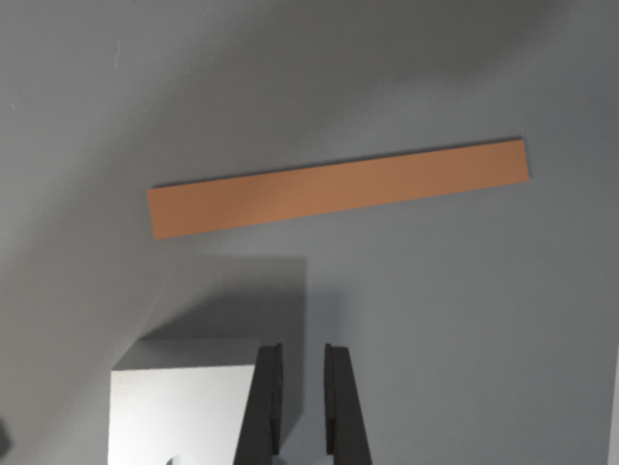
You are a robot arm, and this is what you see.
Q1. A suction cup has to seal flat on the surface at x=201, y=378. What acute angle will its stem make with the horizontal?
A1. roughly 90°

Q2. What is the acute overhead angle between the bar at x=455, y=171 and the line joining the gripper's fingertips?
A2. roughly 10°

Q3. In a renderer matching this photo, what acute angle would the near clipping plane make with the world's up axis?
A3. roughly 78°

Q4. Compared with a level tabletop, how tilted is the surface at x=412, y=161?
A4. roughly 0°

